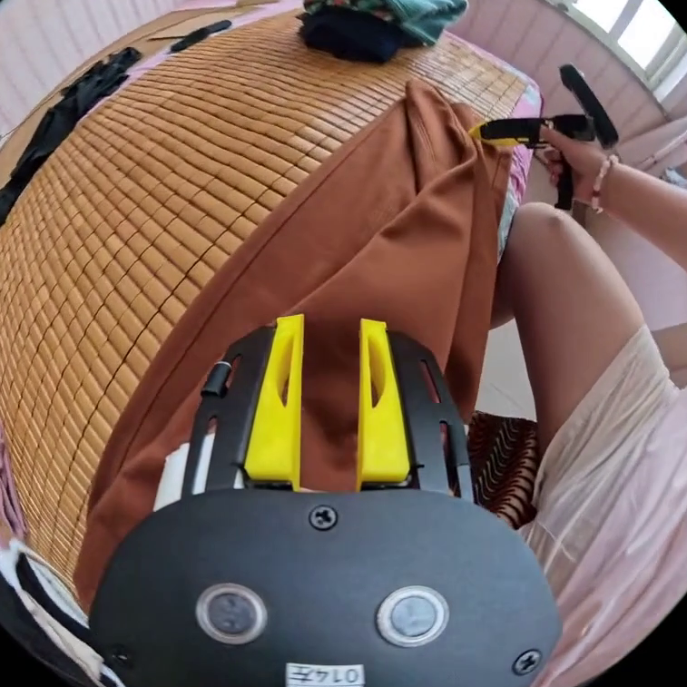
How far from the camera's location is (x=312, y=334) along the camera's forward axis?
0.252m

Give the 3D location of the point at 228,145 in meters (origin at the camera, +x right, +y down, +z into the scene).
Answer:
(-0.192, -0.324, 0.314)

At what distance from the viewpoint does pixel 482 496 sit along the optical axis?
353 mm

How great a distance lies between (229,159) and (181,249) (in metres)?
0.172

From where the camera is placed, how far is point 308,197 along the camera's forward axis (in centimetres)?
28.3

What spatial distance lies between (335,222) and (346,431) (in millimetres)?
233

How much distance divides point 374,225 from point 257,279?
0.153 m

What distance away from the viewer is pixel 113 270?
0.882 feet

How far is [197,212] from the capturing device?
0.966 feet

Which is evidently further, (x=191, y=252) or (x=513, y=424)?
(x=513, y=424)

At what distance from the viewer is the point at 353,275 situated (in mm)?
266

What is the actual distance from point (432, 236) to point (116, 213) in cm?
49.7

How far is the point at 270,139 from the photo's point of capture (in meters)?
0.316

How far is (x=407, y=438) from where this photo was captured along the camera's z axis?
0.074 m

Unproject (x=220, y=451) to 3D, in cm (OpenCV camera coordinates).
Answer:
(-3.5, 3.2, 6.5)

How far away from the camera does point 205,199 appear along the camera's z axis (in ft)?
0.979

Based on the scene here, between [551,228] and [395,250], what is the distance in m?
0.285

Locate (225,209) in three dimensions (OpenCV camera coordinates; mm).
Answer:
(-164, -183, 297)

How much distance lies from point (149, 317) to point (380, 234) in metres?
0.308
